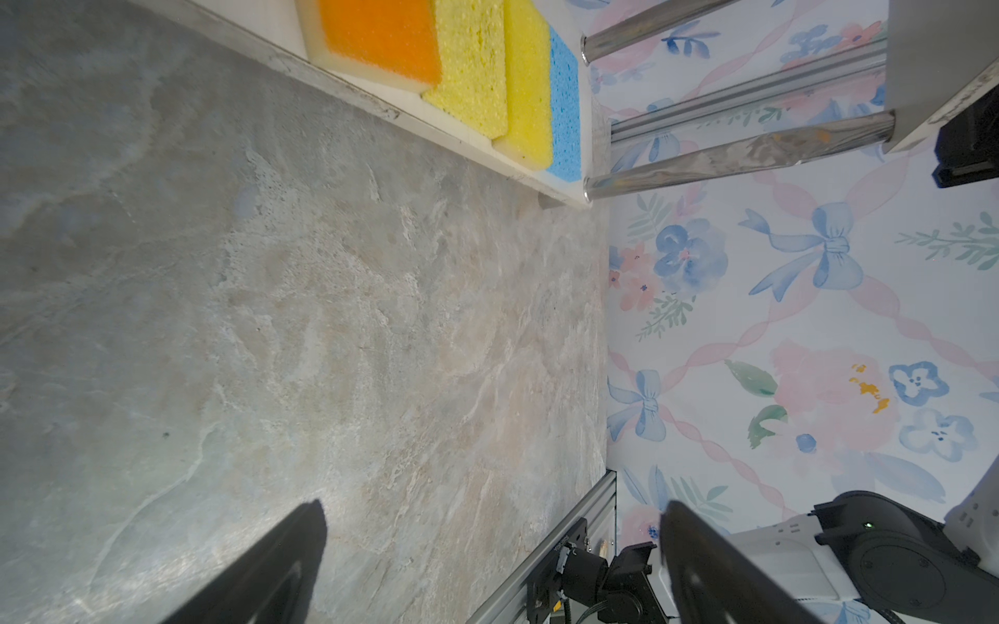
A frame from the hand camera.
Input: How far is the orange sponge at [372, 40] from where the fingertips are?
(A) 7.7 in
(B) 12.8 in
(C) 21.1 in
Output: A
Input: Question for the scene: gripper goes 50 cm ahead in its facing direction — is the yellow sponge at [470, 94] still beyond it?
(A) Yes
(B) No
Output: B
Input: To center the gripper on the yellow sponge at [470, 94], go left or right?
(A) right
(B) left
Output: B
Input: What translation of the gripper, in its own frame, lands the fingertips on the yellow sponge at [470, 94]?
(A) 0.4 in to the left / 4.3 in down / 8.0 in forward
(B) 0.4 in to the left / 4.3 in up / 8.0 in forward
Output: B
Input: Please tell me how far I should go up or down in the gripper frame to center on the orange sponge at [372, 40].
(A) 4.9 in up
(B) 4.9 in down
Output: A
